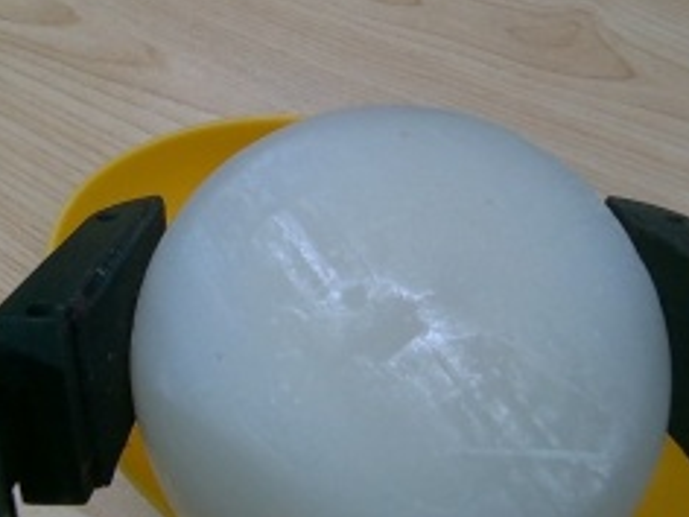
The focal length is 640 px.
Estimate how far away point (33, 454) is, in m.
0.07
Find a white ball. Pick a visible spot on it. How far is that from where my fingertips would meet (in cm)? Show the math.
Where the fingertips would meet: at (379, 252), depth ≈ 11.2 cm
White ball: at (401, 354), depth ≈ 6.6 cm
Ahead = object depth - fingertip depth = 6.6 - 11.2 = -4.6 cm
Right of the fingertips ≈ -0.1 cm
Down from the fingertips ≈ 0.8 cm
Straight-line distance = √(ahead² + right² + down²) = √((-4.6)² + (-0.1)² + 0.8²) = 4.7 cm
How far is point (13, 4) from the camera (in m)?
0.21
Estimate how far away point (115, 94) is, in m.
0.19
